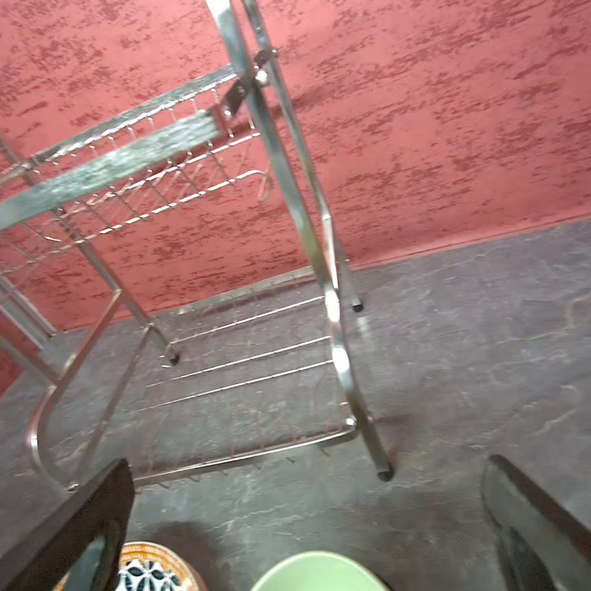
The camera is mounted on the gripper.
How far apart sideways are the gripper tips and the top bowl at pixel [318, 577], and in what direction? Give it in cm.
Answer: 1.2 cm right
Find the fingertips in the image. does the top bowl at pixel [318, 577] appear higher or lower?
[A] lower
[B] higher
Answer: A
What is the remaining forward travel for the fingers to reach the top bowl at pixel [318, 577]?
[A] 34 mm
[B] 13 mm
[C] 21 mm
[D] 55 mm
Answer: D
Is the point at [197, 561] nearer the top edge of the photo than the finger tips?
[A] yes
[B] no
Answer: B
